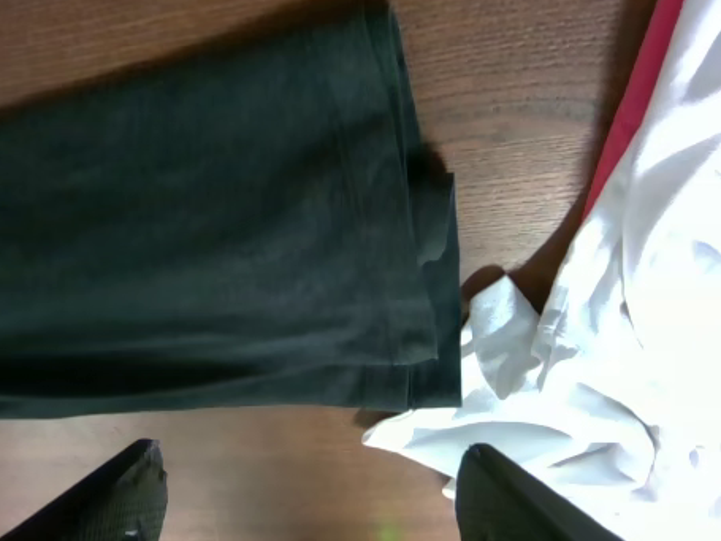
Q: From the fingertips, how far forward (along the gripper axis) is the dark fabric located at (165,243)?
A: 16.3 centimetres
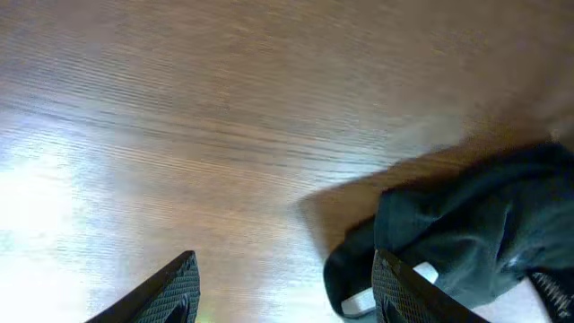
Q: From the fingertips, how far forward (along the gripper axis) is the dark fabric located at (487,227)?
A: 11.9 centimetres
